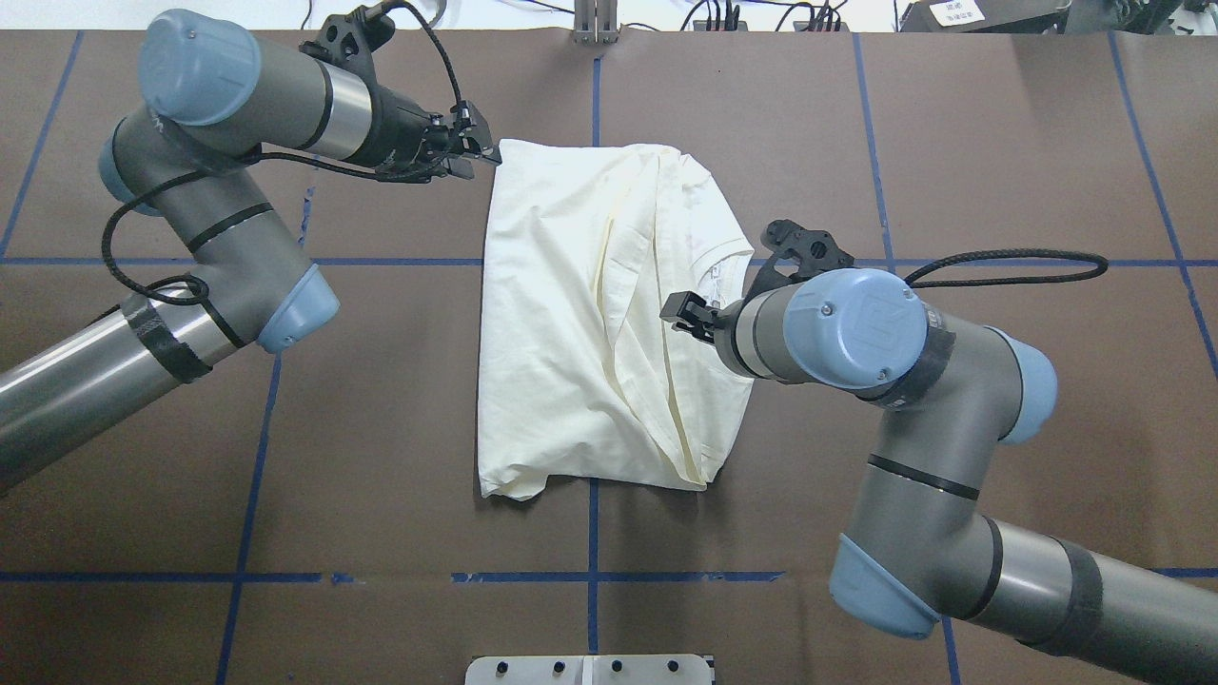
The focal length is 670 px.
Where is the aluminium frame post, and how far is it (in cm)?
(595, 21), 99.1 cm
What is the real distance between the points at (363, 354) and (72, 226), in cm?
45.7
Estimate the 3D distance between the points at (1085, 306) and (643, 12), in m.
0.850
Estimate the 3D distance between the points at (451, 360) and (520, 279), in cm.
13.7
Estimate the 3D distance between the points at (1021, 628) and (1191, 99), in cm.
99.8
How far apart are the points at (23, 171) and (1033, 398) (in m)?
1.243
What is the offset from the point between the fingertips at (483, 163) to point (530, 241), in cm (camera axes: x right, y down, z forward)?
3.4, 6.5, 15.0
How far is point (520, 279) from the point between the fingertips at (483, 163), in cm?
17.1
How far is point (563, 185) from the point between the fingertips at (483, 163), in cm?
18.1
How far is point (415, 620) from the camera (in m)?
0.738
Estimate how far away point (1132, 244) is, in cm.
91.9
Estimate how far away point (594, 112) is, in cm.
98.5
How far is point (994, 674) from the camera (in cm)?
72.7
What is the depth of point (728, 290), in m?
0.877
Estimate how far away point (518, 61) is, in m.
1.024
